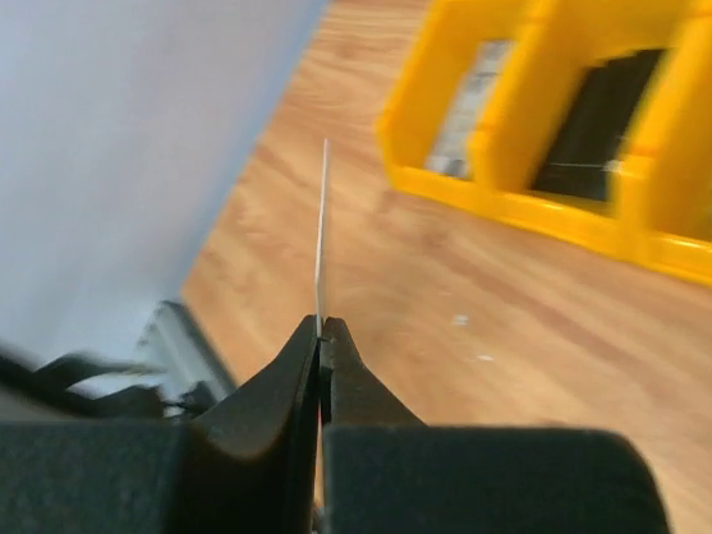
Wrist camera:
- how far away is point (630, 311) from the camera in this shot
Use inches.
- Approx. 14.8 inches
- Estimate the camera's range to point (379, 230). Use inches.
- Approx. 22.7 inches
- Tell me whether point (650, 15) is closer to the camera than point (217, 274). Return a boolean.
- True
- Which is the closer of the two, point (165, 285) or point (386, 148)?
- Point (386, 148)
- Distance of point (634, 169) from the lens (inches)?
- Approx. 12.6 inches
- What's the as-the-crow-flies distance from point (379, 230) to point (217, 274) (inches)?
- Approx. 12.1 inches
